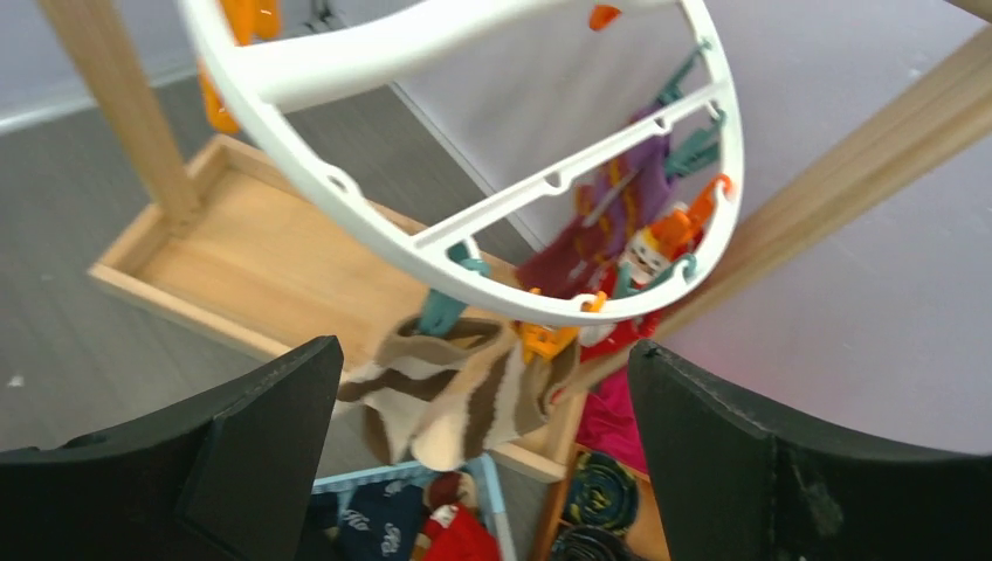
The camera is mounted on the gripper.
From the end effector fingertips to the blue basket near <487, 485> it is 418mm.
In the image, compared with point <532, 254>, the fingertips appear lower.
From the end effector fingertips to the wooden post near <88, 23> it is 439mm.
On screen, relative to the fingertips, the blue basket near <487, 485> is lower.
